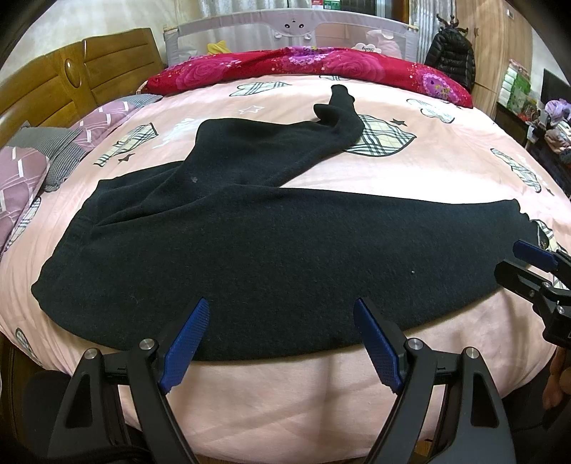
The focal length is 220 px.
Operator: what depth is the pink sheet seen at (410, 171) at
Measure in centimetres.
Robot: 26.9
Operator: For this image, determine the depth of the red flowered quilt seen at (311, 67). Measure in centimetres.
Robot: 75.0
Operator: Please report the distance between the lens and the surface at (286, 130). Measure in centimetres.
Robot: 35.9
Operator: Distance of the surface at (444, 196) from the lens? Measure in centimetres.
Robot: 22.9
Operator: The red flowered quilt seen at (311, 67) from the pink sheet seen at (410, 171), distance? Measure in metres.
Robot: 0.819
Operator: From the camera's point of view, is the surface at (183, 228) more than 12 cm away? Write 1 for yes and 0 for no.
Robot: 1
